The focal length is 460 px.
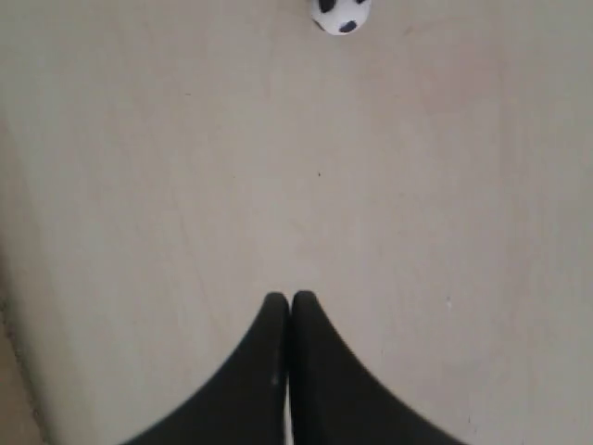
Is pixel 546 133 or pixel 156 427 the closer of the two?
pixel 156 427

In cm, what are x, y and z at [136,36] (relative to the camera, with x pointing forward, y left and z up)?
(25.8, 8.9, 9.4)

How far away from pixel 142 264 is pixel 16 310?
76mm

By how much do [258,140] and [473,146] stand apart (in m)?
0.148

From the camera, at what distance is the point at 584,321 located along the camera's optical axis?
14.34 inches

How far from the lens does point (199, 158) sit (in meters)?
0.277

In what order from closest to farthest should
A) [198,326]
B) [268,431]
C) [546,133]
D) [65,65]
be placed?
[268,431] < [65,65] < [198,326] < [546,133]

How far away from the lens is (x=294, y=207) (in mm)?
296

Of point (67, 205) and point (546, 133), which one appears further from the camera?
point (546, 133)

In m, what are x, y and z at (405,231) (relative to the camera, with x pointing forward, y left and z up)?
(0.316, -0.076, -0.018)

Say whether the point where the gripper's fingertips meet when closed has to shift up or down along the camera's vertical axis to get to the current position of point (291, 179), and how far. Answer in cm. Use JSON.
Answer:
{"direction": "up", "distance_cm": 4.8}

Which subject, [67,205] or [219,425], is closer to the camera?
[219,425]

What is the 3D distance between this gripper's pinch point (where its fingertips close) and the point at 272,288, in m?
0.186

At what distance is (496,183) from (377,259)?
0.100m

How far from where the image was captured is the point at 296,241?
0.300 m

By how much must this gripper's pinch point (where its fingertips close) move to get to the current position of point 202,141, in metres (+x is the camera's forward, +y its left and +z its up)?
(0.155, 0.055, 0.070)

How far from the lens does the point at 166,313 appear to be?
292 millimetres

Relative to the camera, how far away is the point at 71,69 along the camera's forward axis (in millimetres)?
254

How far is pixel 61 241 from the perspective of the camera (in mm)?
270

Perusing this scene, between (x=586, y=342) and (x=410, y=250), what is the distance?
0.178 m

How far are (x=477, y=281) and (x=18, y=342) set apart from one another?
306 mm

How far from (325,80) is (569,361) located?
297 mm

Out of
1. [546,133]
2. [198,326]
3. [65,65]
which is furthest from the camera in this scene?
[546,133]

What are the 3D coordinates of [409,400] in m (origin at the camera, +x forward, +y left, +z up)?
(0.344, -0.085, -0.146)

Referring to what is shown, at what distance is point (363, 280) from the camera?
31.6 cm

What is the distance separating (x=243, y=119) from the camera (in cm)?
27.8

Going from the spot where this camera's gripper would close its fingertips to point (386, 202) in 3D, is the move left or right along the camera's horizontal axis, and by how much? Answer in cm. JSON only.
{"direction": "right", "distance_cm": 6.3}
